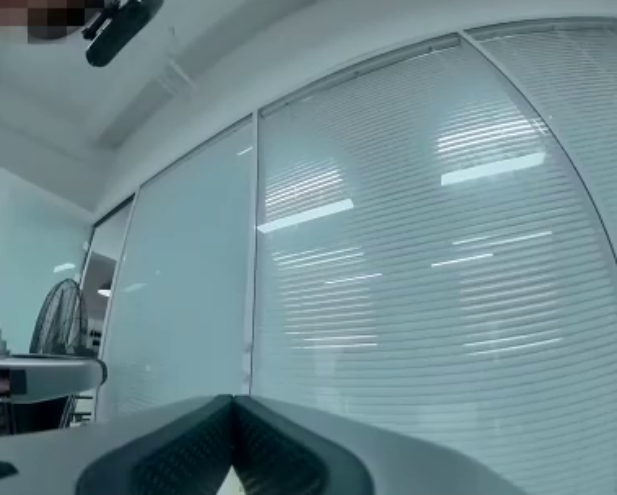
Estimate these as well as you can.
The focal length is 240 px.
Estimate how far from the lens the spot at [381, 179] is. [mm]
814 mm
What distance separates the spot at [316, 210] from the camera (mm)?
866 mm
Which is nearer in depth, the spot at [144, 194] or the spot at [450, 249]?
The spot at [450, 249]
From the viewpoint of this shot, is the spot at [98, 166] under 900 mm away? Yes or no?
No
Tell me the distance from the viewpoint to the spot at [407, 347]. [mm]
598 mm
